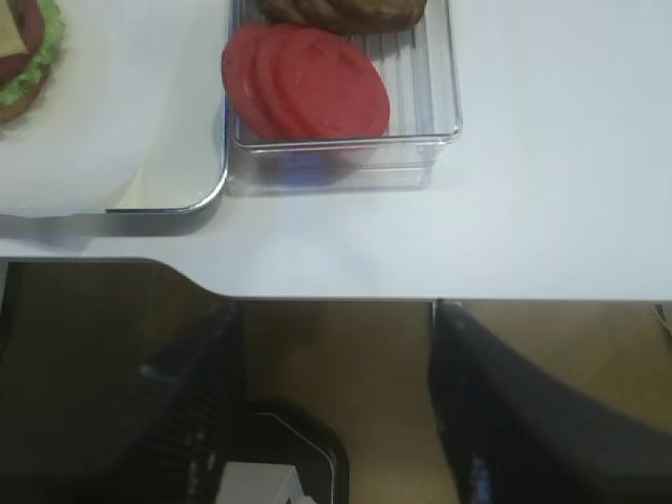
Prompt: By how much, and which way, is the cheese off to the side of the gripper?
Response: Left: 0.201 m.

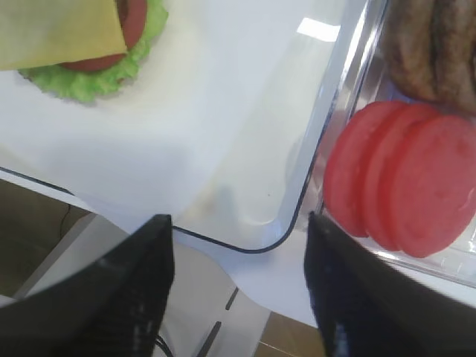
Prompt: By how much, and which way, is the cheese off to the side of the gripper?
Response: Left: 0.113 m.

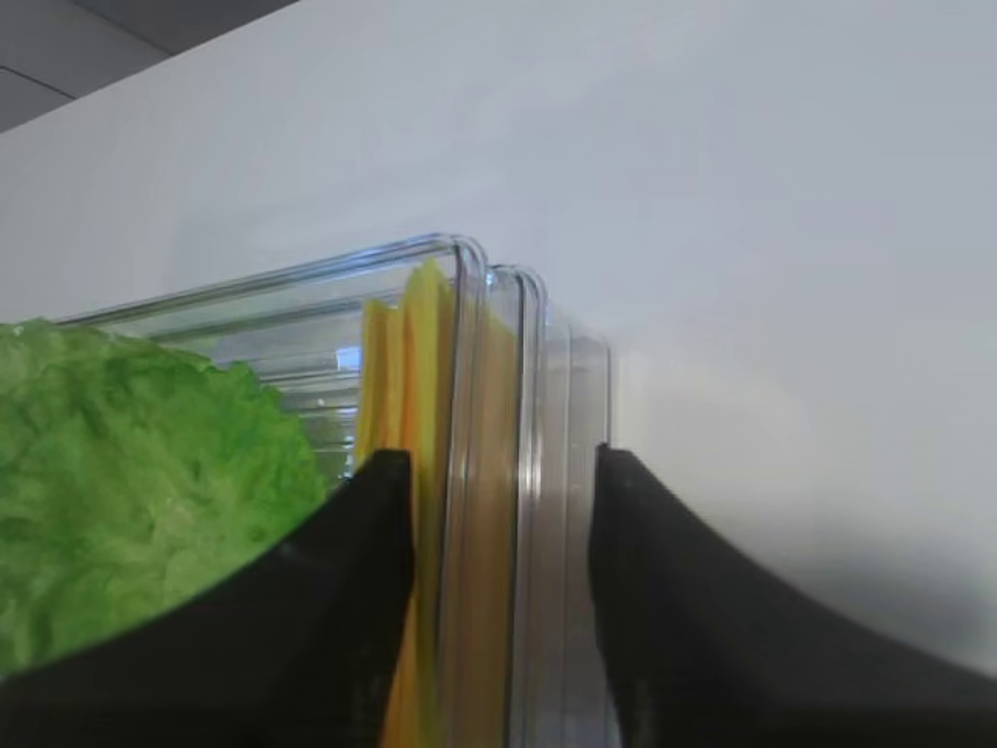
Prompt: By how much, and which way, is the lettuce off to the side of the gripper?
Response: Left: 0.114 m.

